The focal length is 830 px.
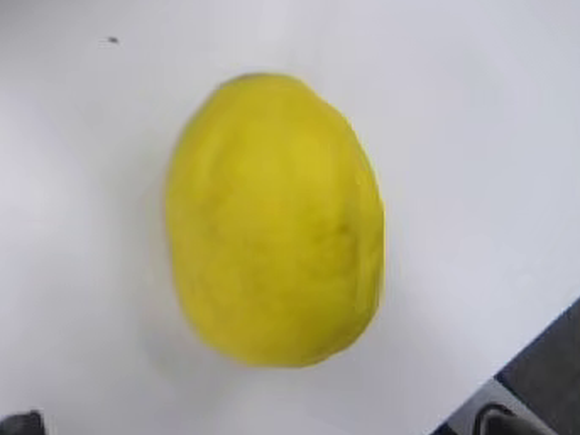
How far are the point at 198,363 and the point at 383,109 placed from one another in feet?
0.34

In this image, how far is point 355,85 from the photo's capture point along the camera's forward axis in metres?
0.27

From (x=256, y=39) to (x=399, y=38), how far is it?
48mm

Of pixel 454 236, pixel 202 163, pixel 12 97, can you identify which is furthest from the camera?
pixel 454 236

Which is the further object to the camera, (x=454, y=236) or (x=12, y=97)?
(x=454, y=236)

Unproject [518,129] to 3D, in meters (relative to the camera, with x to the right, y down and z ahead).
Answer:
(0.078, -0.030, 0.289)

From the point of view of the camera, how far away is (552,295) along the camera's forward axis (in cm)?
29.3

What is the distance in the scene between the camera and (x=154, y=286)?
257 mm

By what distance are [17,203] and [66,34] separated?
0.05 meters

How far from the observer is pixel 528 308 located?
0.29m

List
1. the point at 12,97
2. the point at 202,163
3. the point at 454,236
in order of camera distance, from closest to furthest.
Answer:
the point at 202,163 → the point at 12,97 → the point at 454,236

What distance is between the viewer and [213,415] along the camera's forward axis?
264 mm

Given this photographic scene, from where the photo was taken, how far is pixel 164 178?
258mm

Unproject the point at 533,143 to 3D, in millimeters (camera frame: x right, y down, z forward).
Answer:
(83, -25, 291)

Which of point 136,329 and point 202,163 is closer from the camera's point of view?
point 202,163

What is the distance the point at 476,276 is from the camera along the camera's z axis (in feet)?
0.94

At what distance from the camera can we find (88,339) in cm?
25.2

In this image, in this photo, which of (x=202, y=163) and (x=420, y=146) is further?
(x=420, y=146)

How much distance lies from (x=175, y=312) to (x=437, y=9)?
0.431ft

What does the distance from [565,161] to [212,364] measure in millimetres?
140

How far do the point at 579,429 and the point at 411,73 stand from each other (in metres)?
1.01

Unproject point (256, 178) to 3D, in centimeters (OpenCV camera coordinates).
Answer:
(-0.8, -0.9, 20.1)

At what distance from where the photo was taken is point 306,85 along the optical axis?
26.5cm
